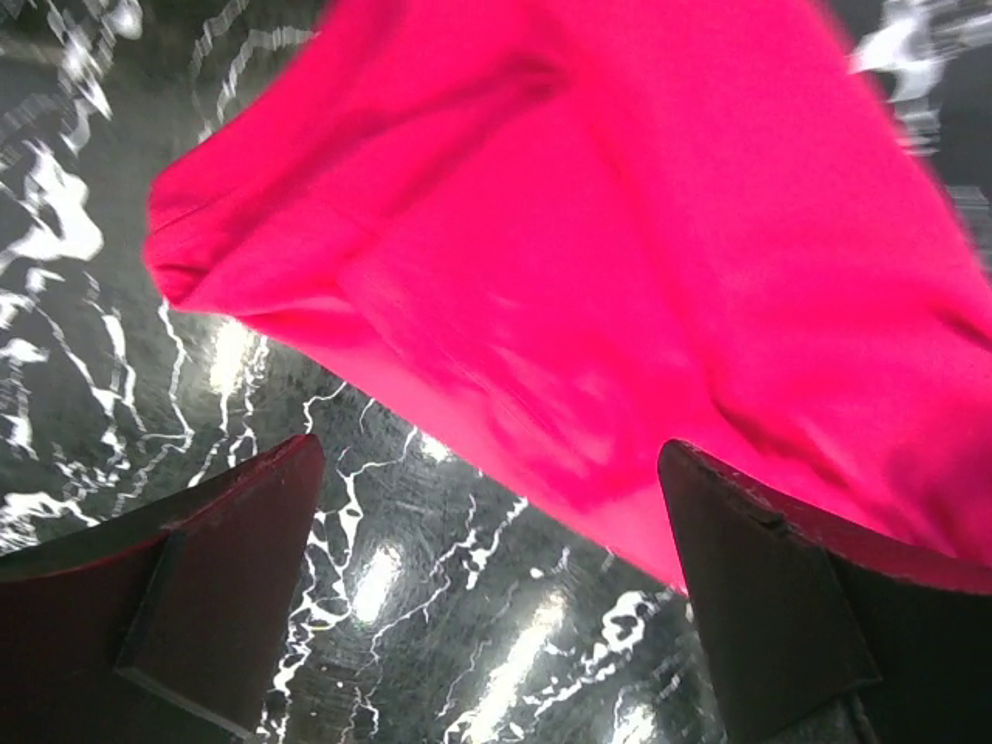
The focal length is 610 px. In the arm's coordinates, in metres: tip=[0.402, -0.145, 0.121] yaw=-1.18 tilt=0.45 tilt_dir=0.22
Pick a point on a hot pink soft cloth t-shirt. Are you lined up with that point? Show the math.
Hot pink soft cloth t-shirt: pixel (583, 231)
Spot straight below the gripper: (473, 328)
Gap right in the image ≈ 0.041 m
Gap up in the image ≈ 0.037 m
Image right, in the arm's axes = (cos(yaw), sin(yaw)) = (cos(-1.18), sin(-1.18)) = (0.381, -0.925)
Image up, in the arm's axes = (-sin(yaw), cos(yaw)) = (0.925, 0.381)
Move = gap right × image right + gap up × image up = 0.041 × (0.381, -0.925) + 0.037 × (0.925, 0.381) = (0.050, -0.024) m
New position = tip + move = (0.402, -0.145) + (0.050, -0.024) = (0.452, -0.169) m
Distance to move = √(0.050² + (-0.024)²) = 0.055 m
Lined up (within 0.02 m)? 0.055 ≥ 0.02, so no
